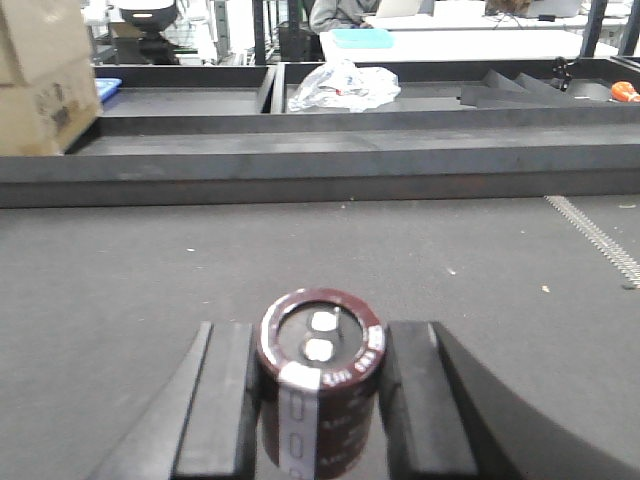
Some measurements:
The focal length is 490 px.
Report the depth value at the spot at pixel (586, 221). I need it in mm. Answer in a sentence.

From the viewpoint of this photo, the spot at pixel (586, 221) is 645mm away.

What's the z-distance of the spot at pixel (374, 394) from the camera (mm)? Answer in a sentence.

The spot at pixel (374, 394) has a depth from the camera of 111mm.

Say whether the spot at pixel (473, 97) is located less than 2000mm from the camera that shot this.

Yes.

What's nearer the camera in this picture, the spot at pixel (585, 308) or the spot at pixel (543, 77)? Answer in a sentence.

For the spot at pixel (585, 308) versus the spot at pixel (543, 77), closer to the camera is the spot at pixel (585, 308).

